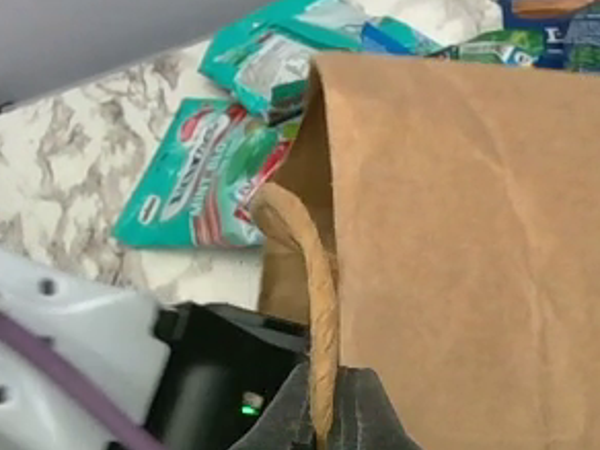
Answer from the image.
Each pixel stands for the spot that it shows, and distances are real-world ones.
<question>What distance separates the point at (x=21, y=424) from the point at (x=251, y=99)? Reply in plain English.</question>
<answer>Approximately 15.8 inches.</answer>
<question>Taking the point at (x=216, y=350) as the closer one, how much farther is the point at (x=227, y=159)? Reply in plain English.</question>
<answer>The gap is 11.8 inches.</answer>
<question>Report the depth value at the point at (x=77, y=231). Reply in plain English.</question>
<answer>About 23.7 inches from the camera.</answer>
